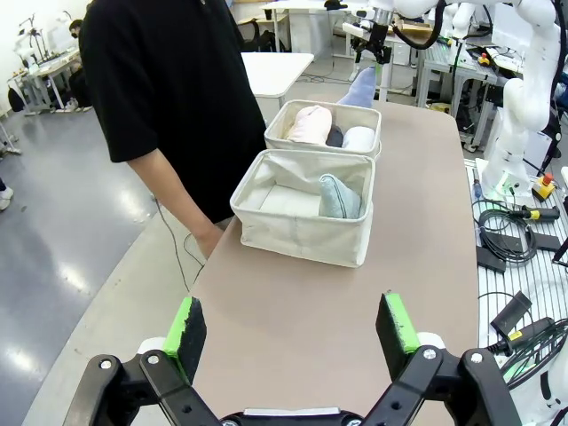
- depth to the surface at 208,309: 0.6 metres.
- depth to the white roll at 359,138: 0.8 metres.
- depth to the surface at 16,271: 1.8 metres.
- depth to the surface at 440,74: 2.6 metres.
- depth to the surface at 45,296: 1.7 metres.
